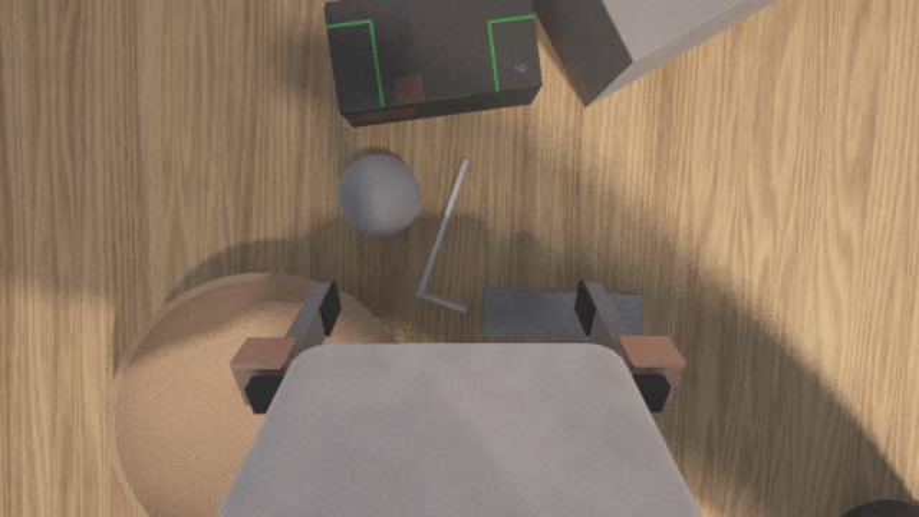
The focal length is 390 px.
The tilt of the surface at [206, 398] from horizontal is 39 degrees.
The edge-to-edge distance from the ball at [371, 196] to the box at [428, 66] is 22 mm.
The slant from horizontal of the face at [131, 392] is 75 degrees.
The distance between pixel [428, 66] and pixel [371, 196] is 72 mm.
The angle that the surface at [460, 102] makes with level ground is 89 degrees.
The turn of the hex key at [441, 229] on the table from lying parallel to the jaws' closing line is 71 degrees.
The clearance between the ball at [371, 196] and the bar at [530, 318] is 55 mm.
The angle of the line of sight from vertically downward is 3 degrees.
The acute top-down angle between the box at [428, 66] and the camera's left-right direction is 8 degrees.
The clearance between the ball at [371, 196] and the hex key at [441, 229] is 17 mm.
